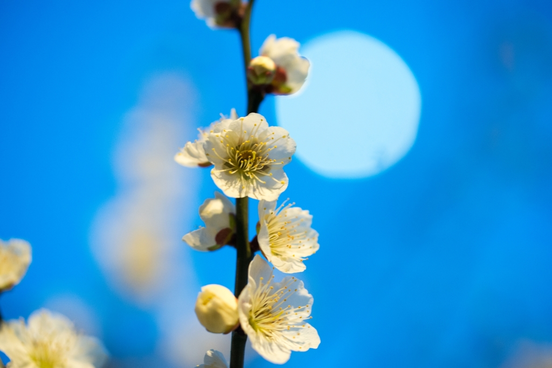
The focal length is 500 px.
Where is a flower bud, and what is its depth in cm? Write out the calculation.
Pixel: (216, 309)
Edges: (207, 285), (226, 332)
Span in the image = sqrt((226 - 207)**2 + (332 - 285)**2) = 51 px
True span ~ 1.4 cm
Distance from the camera = focal length * true span / span in the image = 500 * 1.4 / 51 = 13.7 cm
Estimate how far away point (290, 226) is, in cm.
16.9
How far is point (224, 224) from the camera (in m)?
0.152
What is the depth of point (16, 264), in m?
0.147
